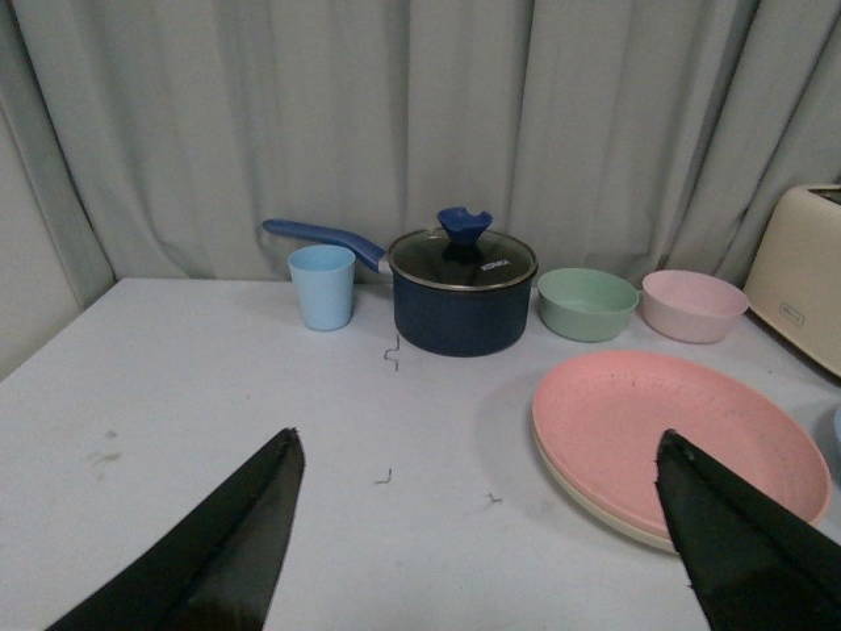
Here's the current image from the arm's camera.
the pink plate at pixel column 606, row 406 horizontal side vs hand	Right.
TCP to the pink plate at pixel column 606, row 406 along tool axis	31 cm.
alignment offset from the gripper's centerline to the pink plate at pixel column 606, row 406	Right 17 cm, down 25 cm.
